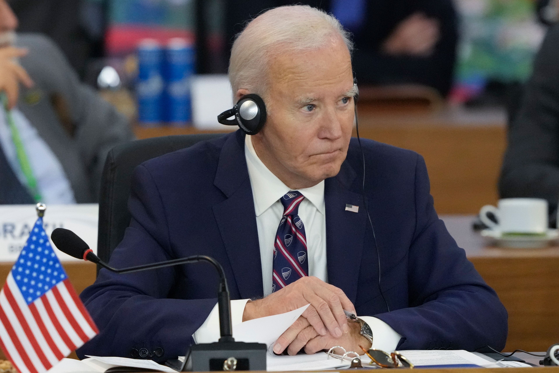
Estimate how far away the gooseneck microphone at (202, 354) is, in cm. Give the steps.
Opposite edges: (53, 231), (265, 369)
True size across the line of sight ≈ 31.2 cm
Size in pixels = sqrt((265 - 53)^2 + (369 - 231)^2) = 253 px
Focal length ≈ 4780 px
Distance from the camera = focal length * true size / size in pixels = 4780 * 31.2 / 253 = 589.5 cm
